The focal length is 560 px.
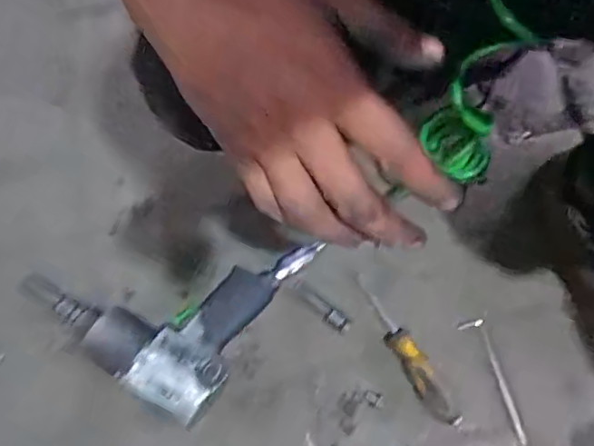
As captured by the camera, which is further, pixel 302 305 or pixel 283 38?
pixel 302 305

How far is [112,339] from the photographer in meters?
0.55

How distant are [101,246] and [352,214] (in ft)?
1.50

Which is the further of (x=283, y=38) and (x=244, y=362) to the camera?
(x=244, y=362)

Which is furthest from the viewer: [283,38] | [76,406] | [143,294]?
[143,294]

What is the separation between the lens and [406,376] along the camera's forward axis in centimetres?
61.9

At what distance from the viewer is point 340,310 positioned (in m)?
0.64

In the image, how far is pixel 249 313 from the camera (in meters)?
0.60

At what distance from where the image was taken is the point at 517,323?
638 millimetres

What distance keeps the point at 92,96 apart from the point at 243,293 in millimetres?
337

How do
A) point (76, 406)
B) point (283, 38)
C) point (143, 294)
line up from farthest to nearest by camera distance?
point (143, 294)
point (76, 406)
point (283, 38)

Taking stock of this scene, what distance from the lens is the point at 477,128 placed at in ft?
1.56

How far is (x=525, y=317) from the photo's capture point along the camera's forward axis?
0.64m

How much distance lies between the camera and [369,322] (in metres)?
0.64

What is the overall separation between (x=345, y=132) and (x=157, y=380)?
386 mm

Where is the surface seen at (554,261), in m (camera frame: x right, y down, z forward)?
(0.287, 0.042, 0.624)

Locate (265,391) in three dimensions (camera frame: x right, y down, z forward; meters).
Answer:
(-0.035, 0.184, 0.613)

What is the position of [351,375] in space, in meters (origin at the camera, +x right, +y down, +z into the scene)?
(0.060, 0.168, 0.620)

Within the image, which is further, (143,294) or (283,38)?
(143,294)

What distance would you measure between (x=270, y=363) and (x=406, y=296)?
17.3 centimetres

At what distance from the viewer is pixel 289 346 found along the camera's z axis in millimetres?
629

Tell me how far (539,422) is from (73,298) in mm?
523

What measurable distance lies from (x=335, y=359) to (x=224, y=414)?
5.27 inches
